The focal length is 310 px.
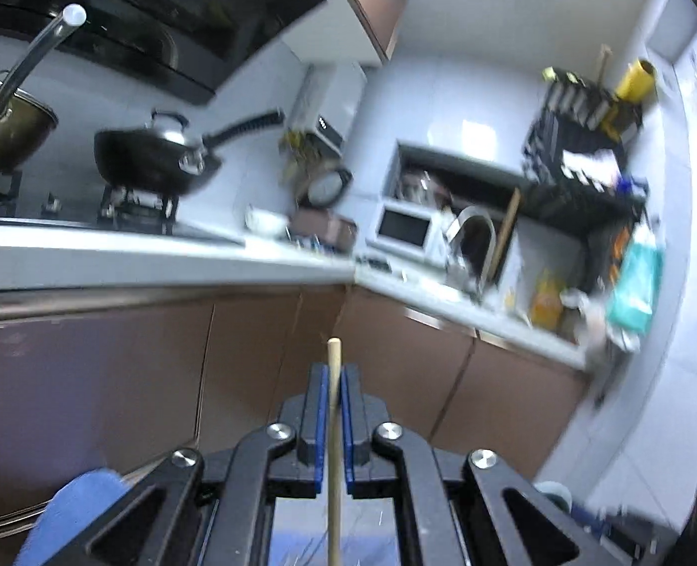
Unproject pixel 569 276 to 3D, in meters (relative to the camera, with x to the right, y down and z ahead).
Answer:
(1.068, -0.039, 1.194)

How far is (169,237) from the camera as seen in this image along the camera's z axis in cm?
42.3

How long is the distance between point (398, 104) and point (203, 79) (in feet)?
3.757

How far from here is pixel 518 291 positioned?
4.268 ft

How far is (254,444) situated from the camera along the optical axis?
69 millimetres

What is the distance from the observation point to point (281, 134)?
1256mm

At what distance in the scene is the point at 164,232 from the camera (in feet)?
1.457

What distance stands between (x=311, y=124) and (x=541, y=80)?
4.469 feet

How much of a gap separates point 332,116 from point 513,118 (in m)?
0.959

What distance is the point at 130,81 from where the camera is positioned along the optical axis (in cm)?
55.5

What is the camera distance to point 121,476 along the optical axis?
0.323 metres

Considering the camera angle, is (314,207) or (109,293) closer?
(109,293)

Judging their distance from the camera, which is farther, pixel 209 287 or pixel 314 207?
pixel 314 207

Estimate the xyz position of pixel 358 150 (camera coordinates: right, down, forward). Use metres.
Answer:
(0.061, -0.728, 1.575)

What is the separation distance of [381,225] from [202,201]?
0.875 meters

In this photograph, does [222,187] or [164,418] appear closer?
[164,418]

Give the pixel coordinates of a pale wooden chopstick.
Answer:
[334, 477]

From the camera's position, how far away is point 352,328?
1.020 m
